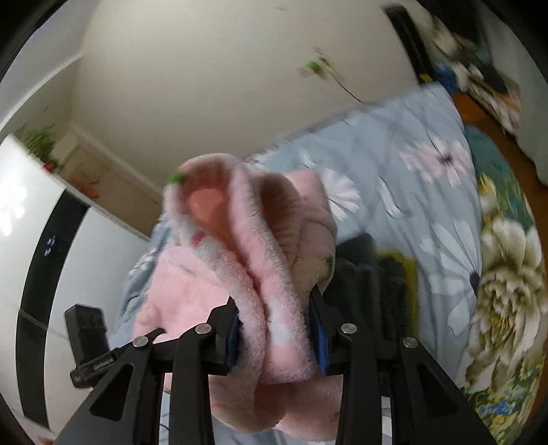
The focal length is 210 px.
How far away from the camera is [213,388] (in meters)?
0.072

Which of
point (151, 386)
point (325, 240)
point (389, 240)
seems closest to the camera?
point (151, 386)

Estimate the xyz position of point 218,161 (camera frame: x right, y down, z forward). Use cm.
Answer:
(-2.9, -3.8, 10.3)

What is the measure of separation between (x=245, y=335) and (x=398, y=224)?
0.964 ft

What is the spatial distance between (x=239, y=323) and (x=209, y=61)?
1729 millimetres

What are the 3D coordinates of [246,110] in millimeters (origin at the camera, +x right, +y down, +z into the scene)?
(-217, -1009, 1490)

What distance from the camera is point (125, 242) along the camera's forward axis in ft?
4.369

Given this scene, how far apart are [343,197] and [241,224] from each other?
12.84 inches

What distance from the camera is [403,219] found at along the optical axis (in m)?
0.280

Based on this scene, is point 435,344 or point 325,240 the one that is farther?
point 435,344

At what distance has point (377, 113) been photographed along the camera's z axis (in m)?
0.422

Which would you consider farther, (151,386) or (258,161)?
(258,161)

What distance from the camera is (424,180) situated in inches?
10.99

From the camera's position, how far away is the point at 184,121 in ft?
5.394

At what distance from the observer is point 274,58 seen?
3.508 ft

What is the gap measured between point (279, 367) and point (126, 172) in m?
3.250

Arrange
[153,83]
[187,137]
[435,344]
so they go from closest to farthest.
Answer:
[435,344] < [153,83] < [187,137]

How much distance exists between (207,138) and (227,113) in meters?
0.372

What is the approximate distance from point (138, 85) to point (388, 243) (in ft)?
7.130

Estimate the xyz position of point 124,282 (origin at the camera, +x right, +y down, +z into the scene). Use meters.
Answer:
(-0.751, 0.243, 0.853)

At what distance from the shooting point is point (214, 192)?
110 millimetres

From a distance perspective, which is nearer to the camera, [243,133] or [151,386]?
[151,386]

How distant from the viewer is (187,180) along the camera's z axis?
0.321 ft
